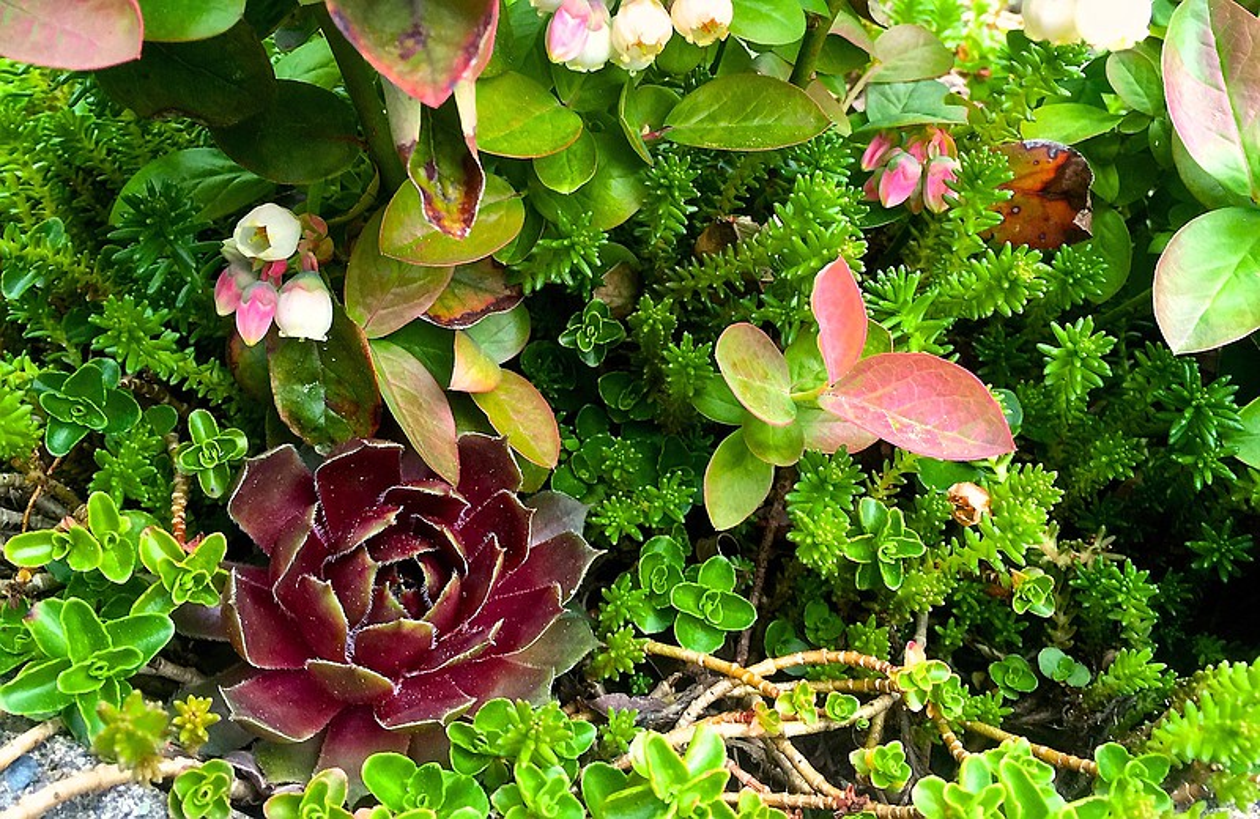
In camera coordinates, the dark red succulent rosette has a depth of 0.314 m.
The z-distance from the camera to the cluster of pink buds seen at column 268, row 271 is 0.315 m.
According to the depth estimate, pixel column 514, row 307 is 0.344 m from the camera.
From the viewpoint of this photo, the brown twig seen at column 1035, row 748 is 0.316 m away.
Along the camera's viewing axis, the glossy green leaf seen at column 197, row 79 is 0.310 m out.
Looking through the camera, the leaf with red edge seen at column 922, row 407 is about 0.314 m away.
